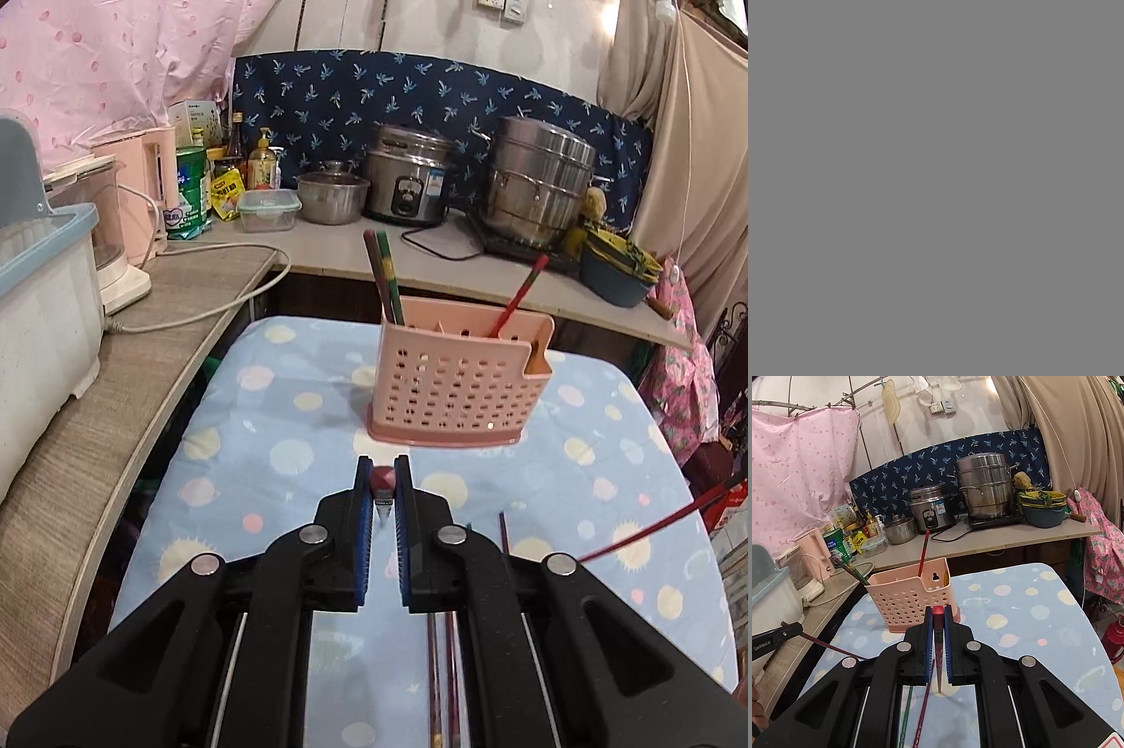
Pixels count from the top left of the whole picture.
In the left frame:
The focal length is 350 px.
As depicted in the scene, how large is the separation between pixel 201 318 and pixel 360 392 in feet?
0.74

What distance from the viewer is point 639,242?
91.5cm

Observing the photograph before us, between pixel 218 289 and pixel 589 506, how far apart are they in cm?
56.9

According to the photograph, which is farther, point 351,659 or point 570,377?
point 570,377

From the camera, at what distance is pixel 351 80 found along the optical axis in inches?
32.01

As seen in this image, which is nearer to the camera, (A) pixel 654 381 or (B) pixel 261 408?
(B) pixel 261 408

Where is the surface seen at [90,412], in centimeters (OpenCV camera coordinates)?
(-28.8, 3.9, 27.3)

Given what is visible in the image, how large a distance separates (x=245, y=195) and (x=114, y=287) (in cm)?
47.7

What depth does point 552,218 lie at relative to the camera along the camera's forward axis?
0.72m

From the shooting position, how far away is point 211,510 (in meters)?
0.29

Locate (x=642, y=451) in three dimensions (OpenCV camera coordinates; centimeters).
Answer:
(39.2, 11.3, 40.0)

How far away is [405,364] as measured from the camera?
12.65 inches

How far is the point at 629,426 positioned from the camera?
440 mm

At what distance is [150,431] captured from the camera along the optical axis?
0.904ft

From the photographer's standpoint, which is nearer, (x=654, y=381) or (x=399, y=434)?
(x=399, y=434)

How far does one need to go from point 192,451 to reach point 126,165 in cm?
47.4

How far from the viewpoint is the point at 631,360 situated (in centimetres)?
85.4

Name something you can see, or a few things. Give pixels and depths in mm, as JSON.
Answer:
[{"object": "wooden counter", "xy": [112, 404], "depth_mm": 288}, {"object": "red chopstick", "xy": [521, 294], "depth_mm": 338}, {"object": "rice cooker", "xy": [411, 179], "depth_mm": 777}, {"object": "blue-cloth table", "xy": [279, 438], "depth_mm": 369}, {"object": "pink perforated utensil holder", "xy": [454, 383], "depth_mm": 330}, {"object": "maroon chopstick", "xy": [384, 478], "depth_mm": 115}]
